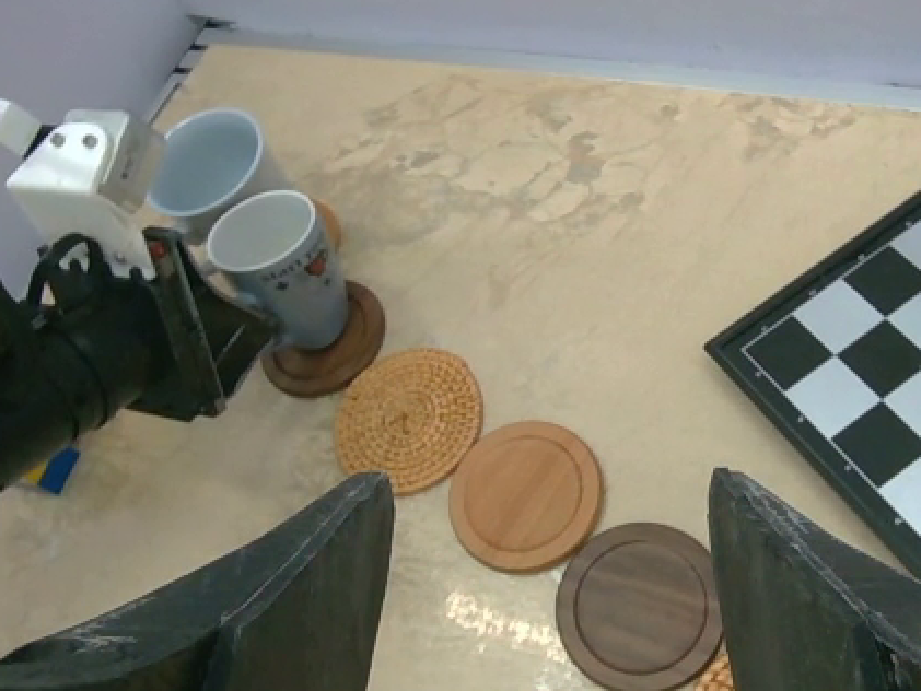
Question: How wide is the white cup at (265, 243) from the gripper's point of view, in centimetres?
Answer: approx. 5.7cm

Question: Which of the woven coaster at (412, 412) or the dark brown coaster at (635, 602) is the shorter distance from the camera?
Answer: the dark brown coaster

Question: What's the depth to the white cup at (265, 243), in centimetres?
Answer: approx. 53.0cm

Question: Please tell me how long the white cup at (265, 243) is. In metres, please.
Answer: approx. 0.096m

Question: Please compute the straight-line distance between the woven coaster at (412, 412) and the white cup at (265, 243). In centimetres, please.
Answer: approx. 13.8cm

